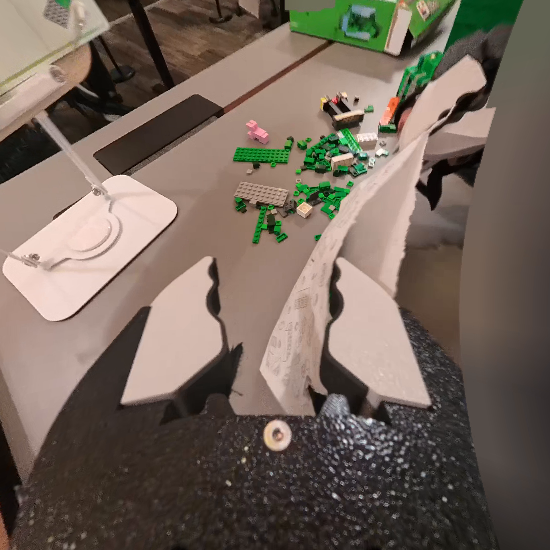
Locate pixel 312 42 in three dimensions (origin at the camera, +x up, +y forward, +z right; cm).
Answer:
(56.9, 56.5, 9.2)

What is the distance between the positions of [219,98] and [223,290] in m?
0.447

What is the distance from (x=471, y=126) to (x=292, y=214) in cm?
21.3

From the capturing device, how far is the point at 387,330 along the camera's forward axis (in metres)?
0.080

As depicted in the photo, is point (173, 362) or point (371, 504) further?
point (173, 362)

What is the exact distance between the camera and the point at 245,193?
357mm

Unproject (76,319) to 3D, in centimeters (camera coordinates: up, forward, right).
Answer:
(-5.6, 29.2, -25.1)

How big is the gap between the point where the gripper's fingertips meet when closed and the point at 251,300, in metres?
0.151

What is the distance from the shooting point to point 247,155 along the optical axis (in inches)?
15.74

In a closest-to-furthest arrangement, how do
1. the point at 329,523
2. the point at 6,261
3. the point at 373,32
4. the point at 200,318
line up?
1. the point at 329,523
2. the point at 200,318
3. the point at 6,261
4. the point at 373,32

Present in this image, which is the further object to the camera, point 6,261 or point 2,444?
point 6,261

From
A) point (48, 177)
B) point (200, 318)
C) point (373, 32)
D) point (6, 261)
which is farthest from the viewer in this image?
point (373, 32)

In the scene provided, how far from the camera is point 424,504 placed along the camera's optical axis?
41 millimetres

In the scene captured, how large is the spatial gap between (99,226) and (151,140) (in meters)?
0.215

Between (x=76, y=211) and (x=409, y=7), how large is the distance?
731 mm

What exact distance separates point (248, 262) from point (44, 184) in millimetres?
417

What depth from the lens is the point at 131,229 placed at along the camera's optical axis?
34.7 centimetres

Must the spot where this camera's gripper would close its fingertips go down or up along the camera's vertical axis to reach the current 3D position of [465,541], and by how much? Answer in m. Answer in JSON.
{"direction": "down", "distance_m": 0.052}

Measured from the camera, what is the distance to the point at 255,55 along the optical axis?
561mm

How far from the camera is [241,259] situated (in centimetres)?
31.3

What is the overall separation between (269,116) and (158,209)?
11.14 inches

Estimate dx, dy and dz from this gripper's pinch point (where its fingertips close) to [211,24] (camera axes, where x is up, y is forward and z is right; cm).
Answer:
(261.5, 227.3, -66.5)

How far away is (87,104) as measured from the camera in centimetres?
167.2

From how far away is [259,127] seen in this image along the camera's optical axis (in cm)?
43.7

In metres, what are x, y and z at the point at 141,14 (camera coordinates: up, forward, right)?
(1.586, 1.404, -0.815)

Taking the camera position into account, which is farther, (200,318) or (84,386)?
(200,318)

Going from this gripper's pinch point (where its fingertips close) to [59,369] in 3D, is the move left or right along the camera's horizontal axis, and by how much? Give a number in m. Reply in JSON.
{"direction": "left", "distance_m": 0.248}
